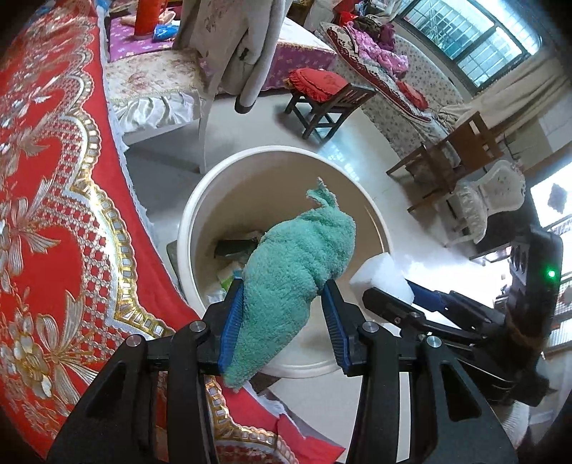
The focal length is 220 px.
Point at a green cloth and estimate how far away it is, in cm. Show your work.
Location: (297, 257)
Edges: (246, 262), (309, 310)
Span in pixels = √((309 − 246)² + (310 − 262)²) = 79 px
Physical span ≈ 4.2 cm
Depth = focal length × physical span ÷ span in pixels = 220 × 4.2 ÷ 79 = 11.7 cm
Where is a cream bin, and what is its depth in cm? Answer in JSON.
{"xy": [200, 200], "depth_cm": 20.3}
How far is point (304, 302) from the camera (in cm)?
10.5
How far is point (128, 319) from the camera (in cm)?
10.3
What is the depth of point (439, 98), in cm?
162.1
